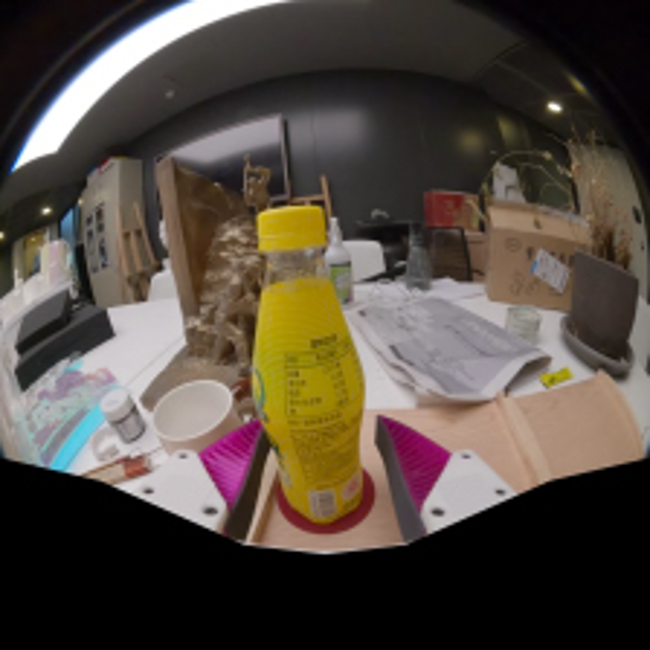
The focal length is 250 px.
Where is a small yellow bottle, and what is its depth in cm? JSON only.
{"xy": [309, 375], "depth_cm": 11.3}
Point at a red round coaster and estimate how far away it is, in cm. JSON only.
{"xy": [361, 512], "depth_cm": 17.3}
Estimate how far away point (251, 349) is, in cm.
35.6
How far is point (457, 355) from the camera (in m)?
0.378
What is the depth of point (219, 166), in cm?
187.6
